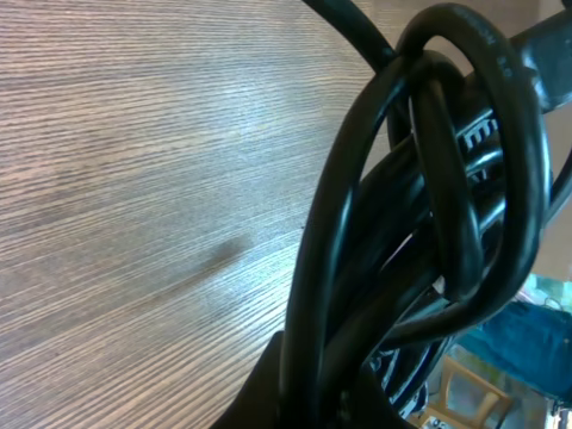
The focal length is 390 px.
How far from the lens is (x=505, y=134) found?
0.204 ft

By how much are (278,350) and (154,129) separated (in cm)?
19.8

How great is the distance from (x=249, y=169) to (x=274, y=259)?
81 mm

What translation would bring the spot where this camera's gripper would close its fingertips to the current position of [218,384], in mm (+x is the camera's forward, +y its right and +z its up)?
(221, -60, -103)

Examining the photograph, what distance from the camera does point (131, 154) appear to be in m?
0.238

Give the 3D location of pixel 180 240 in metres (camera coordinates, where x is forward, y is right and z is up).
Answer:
(0.269, -0.071, -0.017)

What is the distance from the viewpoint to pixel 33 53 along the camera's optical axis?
19.8 cm

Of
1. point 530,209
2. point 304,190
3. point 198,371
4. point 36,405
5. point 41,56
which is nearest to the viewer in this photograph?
point 530,209

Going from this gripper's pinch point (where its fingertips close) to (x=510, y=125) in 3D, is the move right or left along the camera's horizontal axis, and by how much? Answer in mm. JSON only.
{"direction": "right", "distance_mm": 31}

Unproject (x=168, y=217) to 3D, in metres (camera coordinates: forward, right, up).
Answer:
(0.261, -0.076, -0.002)

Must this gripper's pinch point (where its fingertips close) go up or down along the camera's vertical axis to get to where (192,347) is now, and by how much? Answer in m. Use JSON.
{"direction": "down", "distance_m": 0.065}

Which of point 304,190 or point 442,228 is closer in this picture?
point 442,228

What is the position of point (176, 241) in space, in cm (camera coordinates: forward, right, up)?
(26.8, -7.3, -1.8)

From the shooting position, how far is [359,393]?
0.206 feet

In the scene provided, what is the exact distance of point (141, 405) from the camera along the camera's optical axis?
0.274 m

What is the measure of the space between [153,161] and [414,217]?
20.4 centimetres

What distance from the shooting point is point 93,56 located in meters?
0.214

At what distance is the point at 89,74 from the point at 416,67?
7.79 inches

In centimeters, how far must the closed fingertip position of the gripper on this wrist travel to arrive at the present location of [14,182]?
18.5

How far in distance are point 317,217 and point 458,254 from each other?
25 millimetres

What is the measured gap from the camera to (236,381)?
0.329m

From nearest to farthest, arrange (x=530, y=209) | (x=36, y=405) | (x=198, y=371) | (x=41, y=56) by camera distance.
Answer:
(x=530, y=209) → (x=41, y=56) → (x=36, y=405) → (x=198, y=371)

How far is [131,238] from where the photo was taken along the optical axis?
0.248 m

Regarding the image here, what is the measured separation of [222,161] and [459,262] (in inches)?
9.08

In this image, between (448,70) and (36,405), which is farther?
(36,405)

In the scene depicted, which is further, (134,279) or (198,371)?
(198,371)

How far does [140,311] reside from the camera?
0.854 feet
